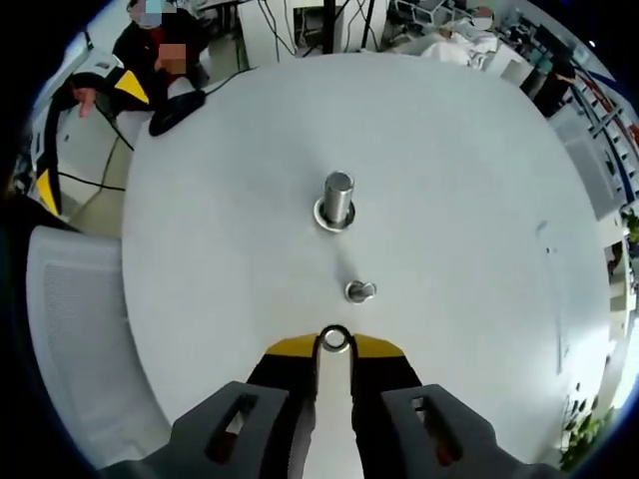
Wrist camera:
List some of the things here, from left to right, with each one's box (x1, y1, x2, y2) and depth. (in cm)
- black computer mouse: [149, 90, 206, 137], 20.9 cm
- silver metal cylinder: [322, 172, 354, 225], 12.9 cm
- silver metal bolt: [345, 280, 376, 304], 17.4 cm

